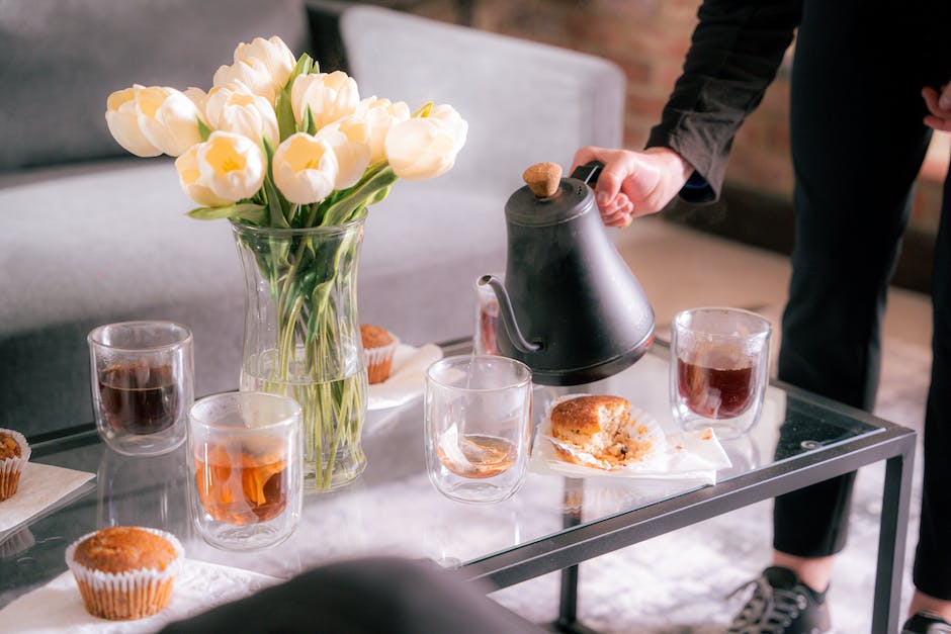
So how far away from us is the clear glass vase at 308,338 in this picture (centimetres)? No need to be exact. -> 140cm or so.
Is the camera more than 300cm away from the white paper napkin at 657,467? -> Nope.
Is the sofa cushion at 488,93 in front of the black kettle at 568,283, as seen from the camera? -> Nope.
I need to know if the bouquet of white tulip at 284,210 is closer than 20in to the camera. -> Nope.
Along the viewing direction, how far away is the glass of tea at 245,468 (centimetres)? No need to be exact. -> Maybe 132cm.
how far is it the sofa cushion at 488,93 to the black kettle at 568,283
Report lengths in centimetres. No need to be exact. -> Approximately 117cm.
